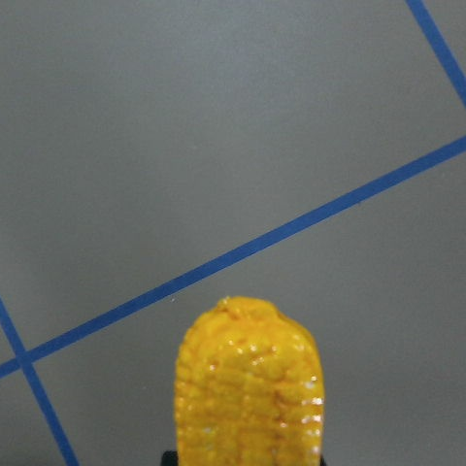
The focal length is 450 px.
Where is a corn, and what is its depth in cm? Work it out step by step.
Location: (250, 393)
Endpoints: (176, 381), (322, 381)
Size in the image = 322 - 176 = 146 px
Real size: about 4.3 cm
Depth = focal length * real size / size in the image = 450 * 4.3 / 146 = 13.3 cm
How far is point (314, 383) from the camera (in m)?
0.127
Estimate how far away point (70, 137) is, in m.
0.362
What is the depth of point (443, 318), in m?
0.325
